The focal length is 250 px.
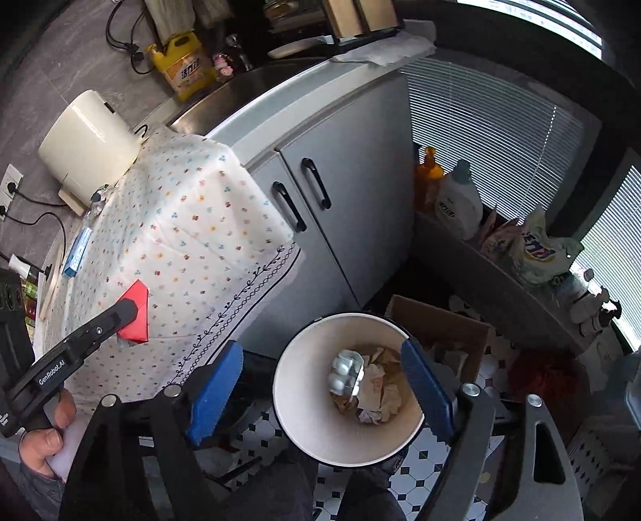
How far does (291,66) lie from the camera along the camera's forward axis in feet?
1.270

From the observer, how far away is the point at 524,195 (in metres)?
0.473

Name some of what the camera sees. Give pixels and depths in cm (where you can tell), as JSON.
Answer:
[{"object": "flowered cloth", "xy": [192, 225], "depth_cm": 27.4}, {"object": "bin", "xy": [295, 432], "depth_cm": 33.3}, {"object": "blue box", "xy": [78, 249]}, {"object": "crumpled paper", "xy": [390, 398], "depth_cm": 46.5}, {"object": "white pill pack", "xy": [346, 370], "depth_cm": 49.6}]

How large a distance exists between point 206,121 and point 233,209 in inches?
17.37

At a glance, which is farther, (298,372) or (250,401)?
(250,401)

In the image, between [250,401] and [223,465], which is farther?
[223,465]

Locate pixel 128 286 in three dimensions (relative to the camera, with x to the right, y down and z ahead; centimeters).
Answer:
(-24.8, 1.5, 24.9)

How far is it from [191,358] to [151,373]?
0.093 metres

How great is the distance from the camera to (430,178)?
63.2cm

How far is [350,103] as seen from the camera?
1.096 ft

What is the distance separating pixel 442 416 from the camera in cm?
6.5

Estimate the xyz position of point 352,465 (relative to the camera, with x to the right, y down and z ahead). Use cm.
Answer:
(4.5, 27.0, 27.0)

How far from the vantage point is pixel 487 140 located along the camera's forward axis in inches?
17.95

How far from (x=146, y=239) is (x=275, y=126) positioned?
8.56 inches

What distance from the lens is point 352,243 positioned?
61.8 centimetres

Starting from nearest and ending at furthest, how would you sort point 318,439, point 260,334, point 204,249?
point 204,249 < point 318,439 < point 260,334

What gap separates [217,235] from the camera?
310 mm

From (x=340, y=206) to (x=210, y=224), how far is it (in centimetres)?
28.3
